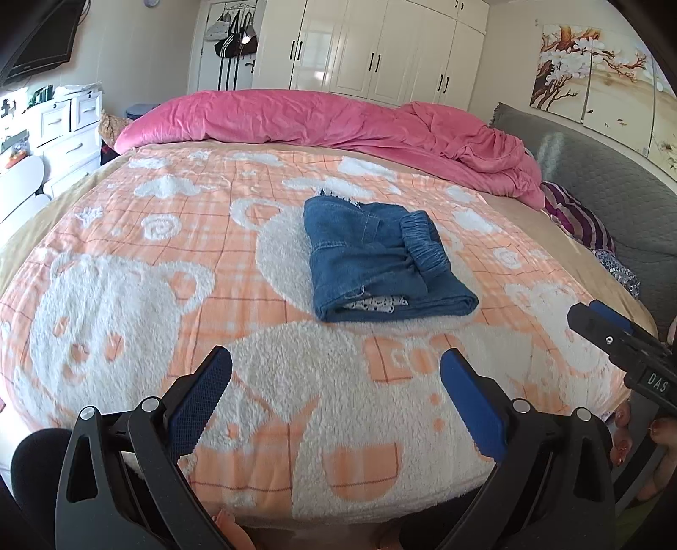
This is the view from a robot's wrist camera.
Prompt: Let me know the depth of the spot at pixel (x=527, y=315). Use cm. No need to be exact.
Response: Around 28 centimeters.

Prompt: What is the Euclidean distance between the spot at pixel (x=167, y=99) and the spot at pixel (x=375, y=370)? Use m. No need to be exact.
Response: Around 3.24 meters.

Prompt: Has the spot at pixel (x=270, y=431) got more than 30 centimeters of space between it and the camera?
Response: No.

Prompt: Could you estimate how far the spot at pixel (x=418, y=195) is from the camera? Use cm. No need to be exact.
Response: Around 56 centimeters.

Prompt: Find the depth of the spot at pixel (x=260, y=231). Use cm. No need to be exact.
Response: Around 33 centimeters.

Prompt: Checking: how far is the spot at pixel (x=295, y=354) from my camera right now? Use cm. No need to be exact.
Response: Around 20 centimeters.

